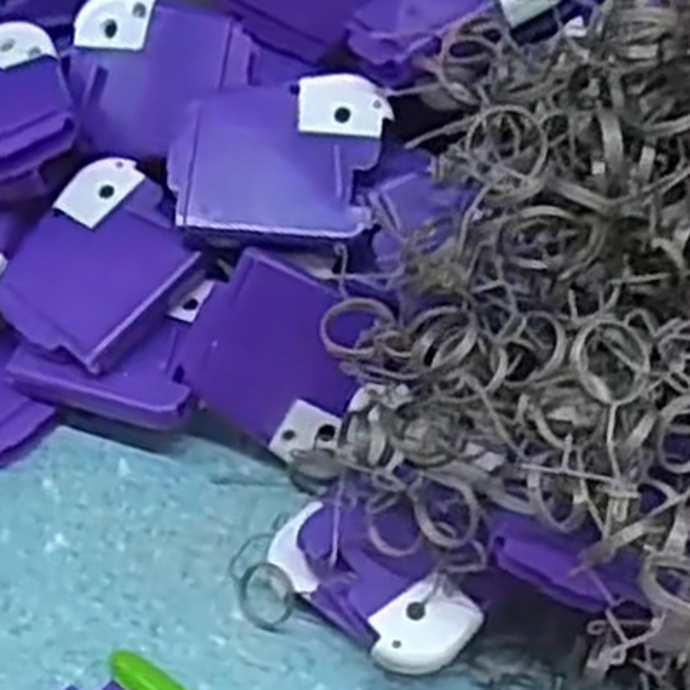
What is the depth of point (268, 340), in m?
0.34
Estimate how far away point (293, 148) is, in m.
0.33
